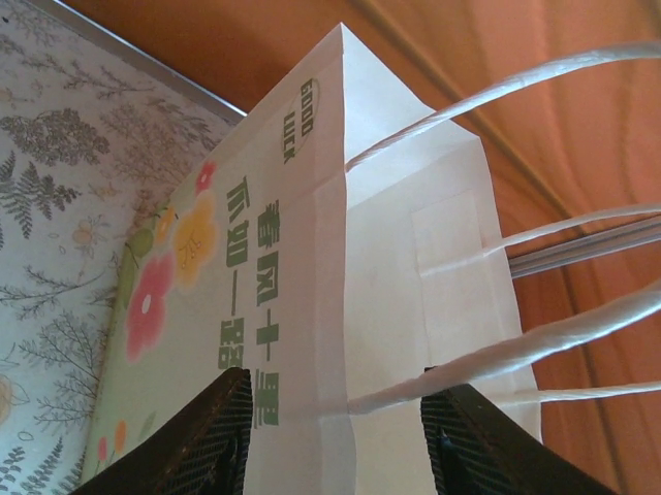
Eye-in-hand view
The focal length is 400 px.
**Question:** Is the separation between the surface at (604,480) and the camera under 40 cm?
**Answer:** No.

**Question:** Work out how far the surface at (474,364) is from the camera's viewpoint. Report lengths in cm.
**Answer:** Around 7.4 cm.

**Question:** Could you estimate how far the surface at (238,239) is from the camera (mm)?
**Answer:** I'd estimate 181 mm.

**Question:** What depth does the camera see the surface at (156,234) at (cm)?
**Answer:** The surface at (156,234) sits about 26.7 cm away.

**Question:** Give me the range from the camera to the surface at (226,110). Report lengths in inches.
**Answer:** About 18.8 in from the camera.

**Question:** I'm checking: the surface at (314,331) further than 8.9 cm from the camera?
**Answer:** Yes.

